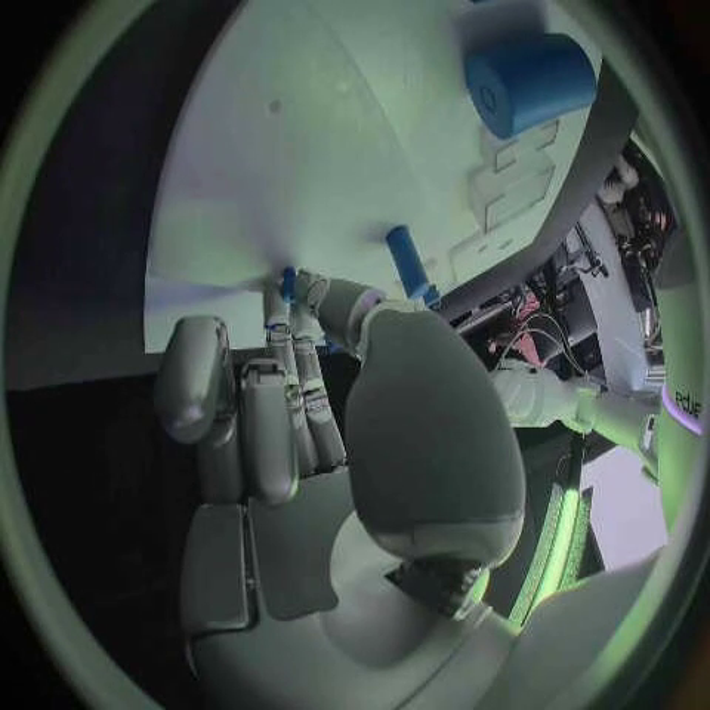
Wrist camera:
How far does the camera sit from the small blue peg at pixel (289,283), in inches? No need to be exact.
I'd say 5 inches.

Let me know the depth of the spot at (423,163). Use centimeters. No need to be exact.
9 centimeters from the camera.

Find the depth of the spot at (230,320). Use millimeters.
The spot at (230,320) sits about 147 millimeters away.

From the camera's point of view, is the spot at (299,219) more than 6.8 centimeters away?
Yes.

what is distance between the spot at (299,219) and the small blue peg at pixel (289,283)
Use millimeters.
About 33 millimeters, straight-line.

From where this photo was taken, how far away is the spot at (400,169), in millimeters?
The spot at (400,169) sits about 86 millimeters away.

